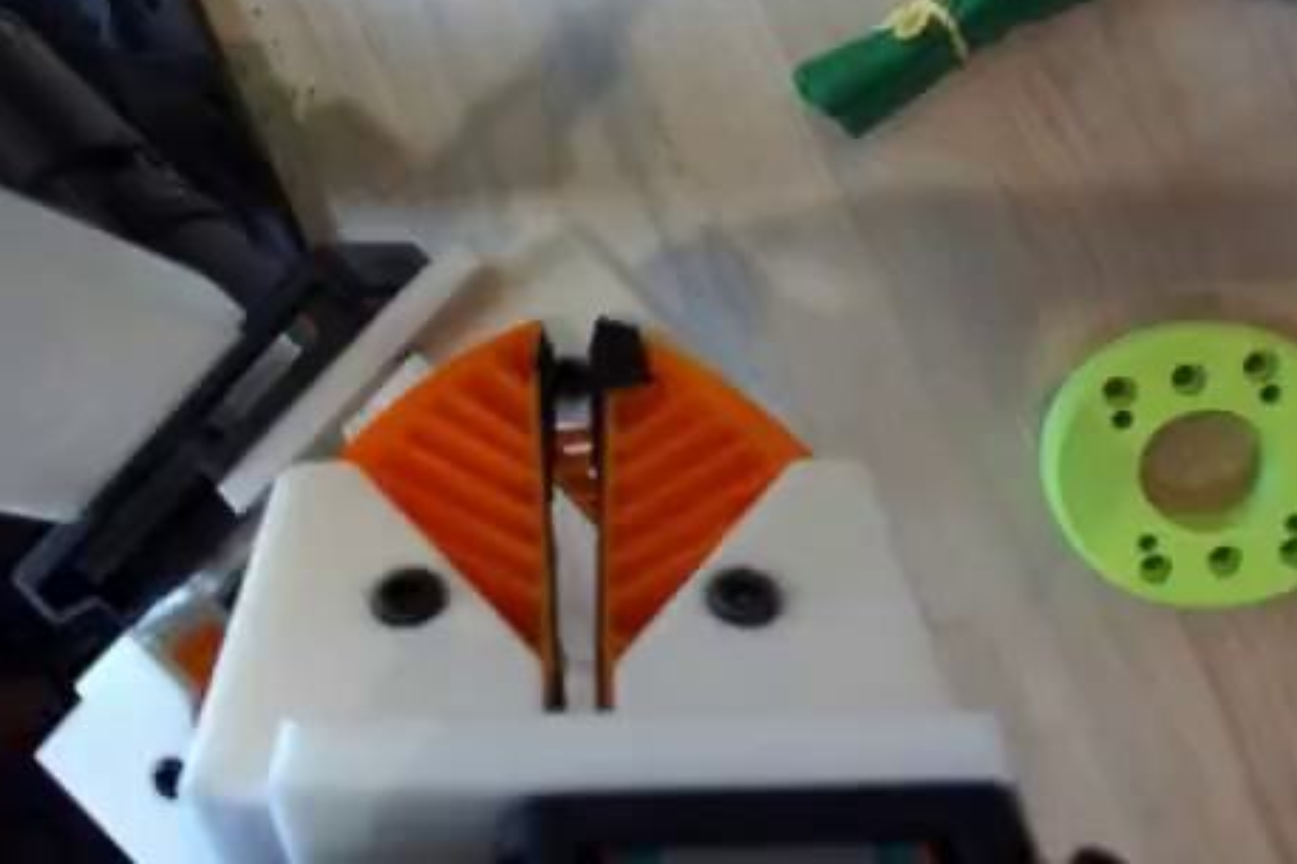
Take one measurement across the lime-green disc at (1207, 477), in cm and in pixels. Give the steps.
Actual size: about 8.9 cm
Edge pixels: (1207, 324), (1207, 604)
Size in the image = 604 - 324 = 280 px
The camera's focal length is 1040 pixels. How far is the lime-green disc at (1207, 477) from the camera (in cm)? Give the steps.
Depth = focal length * actual size / size in the image = 1040 * 8.9 / 280 = 33.1 cm
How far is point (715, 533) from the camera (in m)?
0.142
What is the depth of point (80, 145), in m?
0.241
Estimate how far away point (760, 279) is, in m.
0.376
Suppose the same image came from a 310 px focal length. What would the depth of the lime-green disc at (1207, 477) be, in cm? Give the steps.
Depth = focal length * actual size / size in the image = 310 * 8.9 / 280 = 9.9 cm
